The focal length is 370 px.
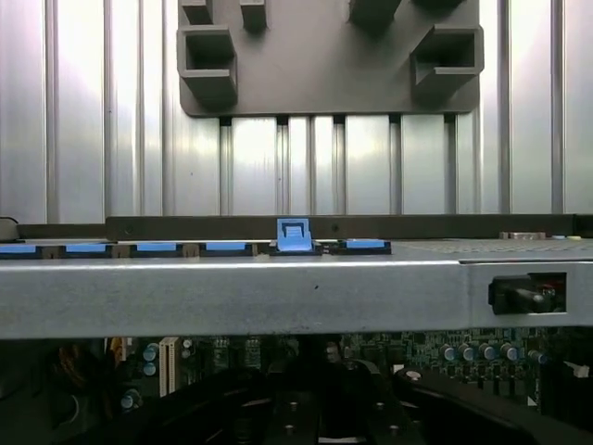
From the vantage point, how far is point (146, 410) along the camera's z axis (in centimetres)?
8.4

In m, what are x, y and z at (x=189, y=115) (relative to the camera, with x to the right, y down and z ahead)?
(-0.074, -0.078, 0.252)

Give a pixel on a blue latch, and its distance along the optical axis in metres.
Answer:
(294,236), 0.118 metres

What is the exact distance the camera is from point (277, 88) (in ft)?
0.825

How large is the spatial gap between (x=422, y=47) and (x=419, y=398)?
0.714 feet

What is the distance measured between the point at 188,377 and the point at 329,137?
0.609ft

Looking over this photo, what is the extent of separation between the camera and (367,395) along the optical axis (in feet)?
0.302

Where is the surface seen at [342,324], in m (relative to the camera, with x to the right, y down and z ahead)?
(0.011, 0.023, 0.085)

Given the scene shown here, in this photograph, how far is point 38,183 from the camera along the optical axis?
0.249m

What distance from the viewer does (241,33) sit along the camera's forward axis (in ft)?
0.819

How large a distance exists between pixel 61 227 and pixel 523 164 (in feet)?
1.076

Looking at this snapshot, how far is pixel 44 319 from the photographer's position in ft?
0.272

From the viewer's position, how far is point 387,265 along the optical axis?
0.086m

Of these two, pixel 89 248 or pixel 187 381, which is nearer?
pixel 89 248

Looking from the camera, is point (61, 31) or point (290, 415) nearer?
point (290, 415)

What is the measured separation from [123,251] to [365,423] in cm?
7.8

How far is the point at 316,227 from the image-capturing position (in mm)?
240
